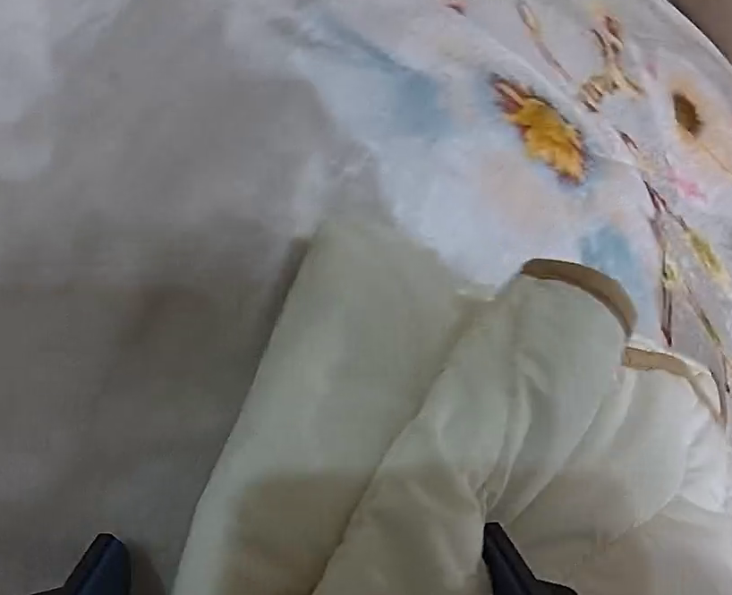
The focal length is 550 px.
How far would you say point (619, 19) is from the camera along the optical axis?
37.5cm

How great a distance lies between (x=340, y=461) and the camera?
0.11 metres

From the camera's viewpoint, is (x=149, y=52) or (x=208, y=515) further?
(x=149, y=52)

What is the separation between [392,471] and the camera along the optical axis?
0.10 m

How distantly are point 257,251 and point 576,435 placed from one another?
9.8 cm

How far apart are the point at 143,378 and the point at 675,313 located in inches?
10.65

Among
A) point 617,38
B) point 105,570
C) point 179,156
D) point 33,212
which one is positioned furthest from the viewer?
point 617,38

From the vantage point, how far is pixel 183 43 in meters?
0.18

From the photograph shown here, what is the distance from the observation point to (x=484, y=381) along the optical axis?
0.388ft

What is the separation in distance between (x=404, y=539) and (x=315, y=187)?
0.12 meters

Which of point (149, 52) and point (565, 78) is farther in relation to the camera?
point (565, 78)

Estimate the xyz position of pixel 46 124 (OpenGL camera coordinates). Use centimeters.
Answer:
(-9.0, 5.5, -13.6)

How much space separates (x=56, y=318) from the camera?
117mm

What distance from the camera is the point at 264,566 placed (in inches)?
3.62

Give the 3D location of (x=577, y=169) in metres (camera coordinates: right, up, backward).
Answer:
(0.112, 0.070, -0.271)

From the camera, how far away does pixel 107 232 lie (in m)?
0.13

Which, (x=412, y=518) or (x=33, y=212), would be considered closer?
(x=412, y=518)

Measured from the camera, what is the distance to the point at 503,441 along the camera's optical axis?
11.4cm

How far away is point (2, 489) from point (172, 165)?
0.10 meters

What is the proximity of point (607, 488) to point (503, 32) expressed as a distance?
0.881 feet

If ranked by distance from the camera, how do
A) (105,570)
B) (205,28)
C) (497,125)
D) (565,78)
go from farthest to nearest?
(565,78) → (497,125) → (205,28) → (105,570)

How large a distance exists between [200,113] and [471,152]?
11.5 cm

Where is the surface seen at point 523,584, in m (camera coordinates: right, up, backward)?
(0.031, -0.051, -0.089)
